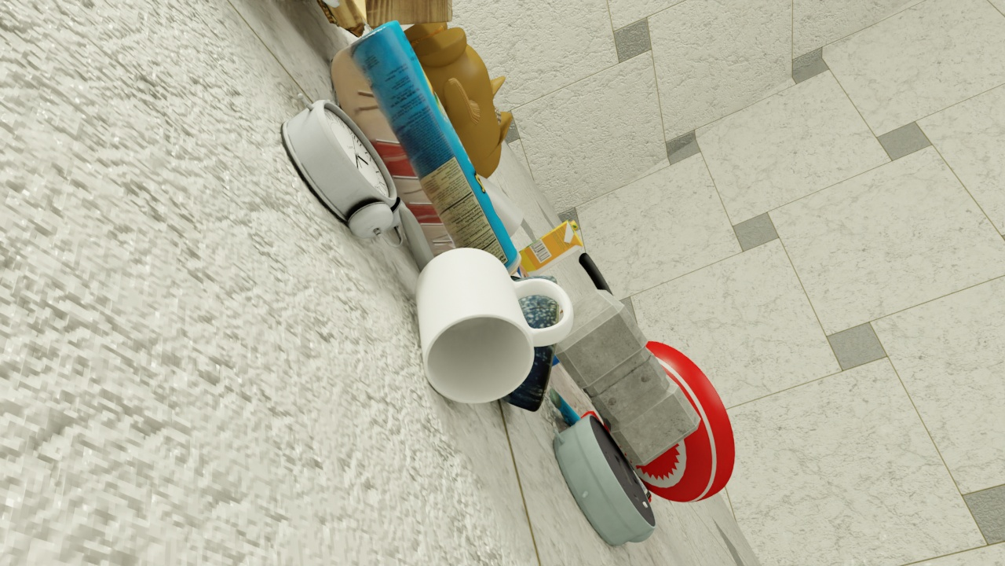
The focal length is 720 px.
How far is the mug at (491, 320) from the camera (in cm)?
51.5
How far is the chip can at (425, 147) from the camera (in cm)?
60.8
